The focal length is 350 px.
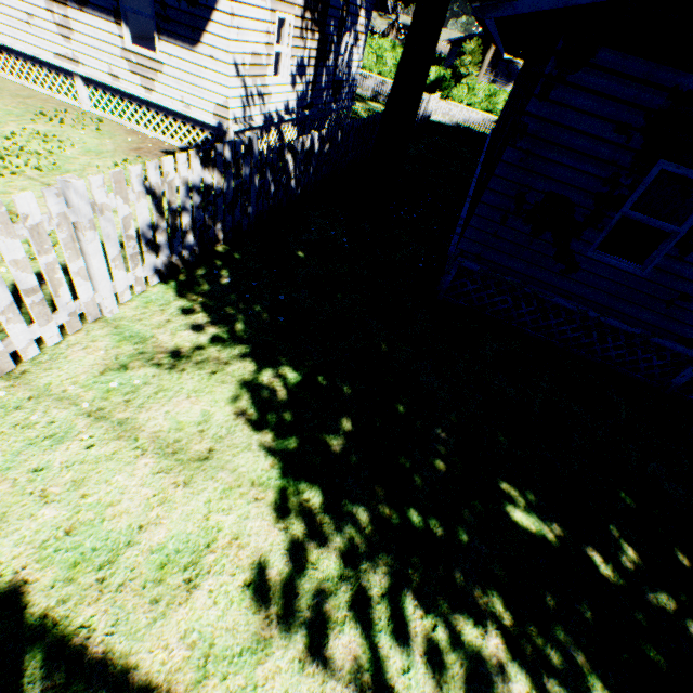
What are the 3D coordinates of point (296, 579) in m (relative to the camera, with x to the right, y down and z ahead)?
(-0.49, 2.26, 3.36)

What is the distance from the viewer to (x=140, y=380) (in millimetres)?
4504

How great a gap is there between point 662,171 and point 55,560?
1893 cm

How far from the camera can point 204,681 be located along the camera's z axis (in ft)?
8.96

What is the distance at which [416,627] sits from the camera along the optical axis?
3.31 m

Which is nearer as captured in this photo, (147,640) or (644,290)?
(147,640)

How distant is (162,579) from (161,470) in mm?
1061

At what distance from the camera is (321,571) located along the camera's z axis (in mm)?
3455

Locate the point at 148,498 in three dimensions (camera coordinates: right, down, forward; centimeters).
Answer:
(-203, 156, 355)

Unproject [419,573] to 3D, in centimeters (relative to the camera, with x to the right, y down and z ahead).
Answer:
(77, 239, 365)

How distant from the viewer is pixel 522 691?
315cm

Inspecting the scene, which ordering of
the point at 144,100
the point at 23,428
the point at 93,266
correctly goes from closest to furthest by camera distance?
the point at 23,428, the point at 93,266, the point at 144,100

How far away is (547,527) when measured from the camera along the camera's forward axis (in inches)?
172

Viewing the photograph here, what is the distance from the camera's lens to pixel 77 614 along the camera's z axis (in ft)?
9.30

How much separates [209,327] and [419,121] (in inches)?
895

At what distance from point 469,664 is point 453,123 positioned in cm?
3039

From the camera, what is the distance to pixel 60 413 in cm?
396

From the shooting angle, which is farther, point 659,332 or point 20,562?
point 659,332

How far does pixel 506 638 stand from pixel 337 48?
56.8 ft

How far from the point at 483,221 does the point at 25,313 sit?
7.46m

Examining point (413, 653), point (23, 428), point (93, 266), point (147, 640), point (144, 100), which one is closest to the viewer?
point (147, 640)

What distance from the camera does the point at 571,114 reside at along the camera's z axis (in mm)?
5180
